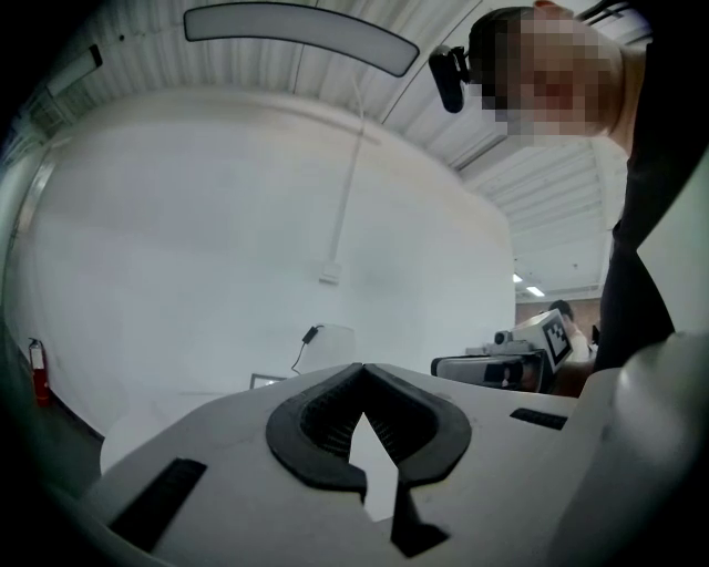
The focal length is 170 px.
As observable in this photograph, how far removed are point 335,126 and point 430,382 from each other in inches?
53.86

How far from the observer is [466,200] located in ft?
4.17

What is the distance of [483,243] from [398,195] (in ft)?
3.04

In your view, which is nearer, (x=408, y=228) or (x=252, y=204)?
(x=252, y=204)

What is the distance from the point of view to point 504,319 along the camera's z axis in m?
1.25

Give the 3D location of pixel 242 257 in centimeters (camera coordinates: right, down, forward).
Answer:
(-48.3, -10.0, 62.3)

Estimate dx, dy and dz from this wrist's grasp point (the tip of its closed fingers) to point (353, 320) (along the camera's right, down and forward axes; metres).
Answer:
(-0.022, 0.128, 0.647)

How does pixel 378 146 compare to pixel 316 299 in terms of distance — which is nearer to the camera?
pixel 316 299

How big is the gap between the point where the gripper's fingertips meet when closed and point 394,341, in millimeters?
772

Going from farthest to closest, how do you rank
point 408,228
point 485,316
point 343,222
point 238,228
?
point 485,316 > point 408,228 > point 343,222 > point 238,228

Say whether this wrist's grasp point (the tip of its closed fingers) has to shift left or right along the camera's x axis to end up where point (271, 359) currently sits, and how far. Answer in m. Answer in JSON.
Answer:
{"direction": "left", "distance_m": 0.357}

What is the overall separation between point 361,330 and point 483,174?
1.64 m

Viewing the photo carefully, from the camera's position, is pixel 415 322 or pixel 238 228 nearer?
pixel 238 228

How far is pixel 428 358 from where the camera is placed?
875mm

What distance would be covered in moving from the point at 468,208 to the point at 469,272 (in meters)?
0.61

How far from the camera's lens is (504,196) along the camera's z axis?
4.636ft

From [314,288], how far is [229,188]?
63.5 centimetres

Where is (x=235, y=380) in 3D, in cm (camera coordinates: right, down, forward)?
(-49.7, 40.7, 53.9)

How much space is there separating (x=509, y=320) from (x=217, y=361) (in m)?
2.19

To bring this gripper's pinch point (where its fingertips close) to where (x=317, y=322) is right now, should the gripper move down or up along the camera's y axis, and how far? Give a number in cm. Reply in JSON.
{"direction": "down", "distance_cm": 12.6}

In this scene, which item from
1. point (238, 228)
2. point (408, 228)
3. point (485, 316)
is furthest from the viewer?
point (485, 316)

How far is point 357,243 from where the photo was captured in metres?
0.82

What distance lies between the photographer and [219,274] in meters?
0.58

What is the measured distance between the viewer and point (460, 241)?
1.12 metres

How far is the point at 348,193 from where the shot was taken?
33.09 inches

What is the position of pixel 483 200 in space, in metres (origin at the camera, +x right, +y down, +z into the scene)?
(1.319, -0.839, 1.415)

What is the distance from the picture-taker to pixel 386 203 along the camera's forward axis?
0.92 meters
